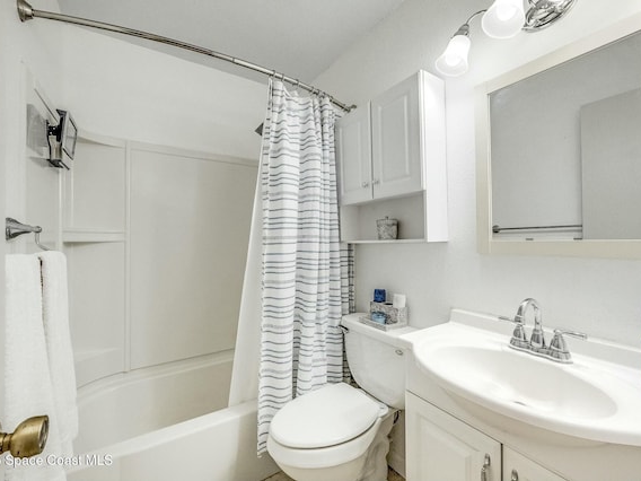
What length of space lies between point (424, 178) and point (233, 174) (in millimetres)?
1457

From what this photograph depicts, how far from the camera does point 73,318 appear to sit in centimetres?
169

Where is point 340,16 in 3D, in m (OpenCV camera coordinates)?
(0.11, -1.23, 1.65)

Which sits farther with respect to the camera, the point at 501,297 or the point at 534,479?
the point at 501,297

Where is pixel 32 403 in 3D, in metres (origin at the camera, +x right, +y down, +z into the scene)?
(-0.73, 0.41, 0.76)

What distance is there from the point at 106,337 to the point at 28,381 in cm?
119

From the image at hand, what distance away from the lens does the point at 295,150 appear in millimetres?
1532

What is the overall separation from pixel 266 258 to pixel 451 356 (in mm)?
895

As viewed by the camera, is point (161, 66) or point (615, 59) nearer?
point (615, 59)

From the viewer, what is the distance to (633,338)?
849 millimetres

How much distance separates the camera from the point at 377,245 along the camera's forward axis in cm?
172

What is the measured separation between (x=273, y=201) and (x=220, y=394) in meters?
1.45

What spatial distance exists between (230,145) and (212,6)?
2.83 ft

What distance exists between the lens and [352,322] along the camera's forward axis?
156 cm

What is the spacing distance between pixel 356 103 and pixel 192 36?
107cm

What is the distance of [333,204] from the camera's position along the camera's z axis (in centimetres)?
169

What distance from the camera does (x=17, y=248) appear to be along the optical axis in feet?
3.41

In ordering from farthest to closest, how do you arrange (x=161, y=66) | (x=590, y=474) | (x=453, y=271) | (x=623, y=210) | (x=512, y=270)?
(x=161, y=66)
(x=453, y=271)
(x=512, y=270)
(x=623, y=210)
(x=590, y=474)

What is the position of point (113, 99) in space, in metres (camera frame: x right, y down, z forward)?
(-1.28, -0.87, 1.84)

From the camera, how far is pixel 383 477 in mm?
1467

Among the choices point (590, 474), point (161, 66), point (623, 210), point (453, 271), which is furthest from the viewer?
point (161, 66)

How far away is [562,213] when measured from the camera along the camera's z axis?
994mm

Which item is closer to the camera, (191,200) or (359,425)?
(359,425)
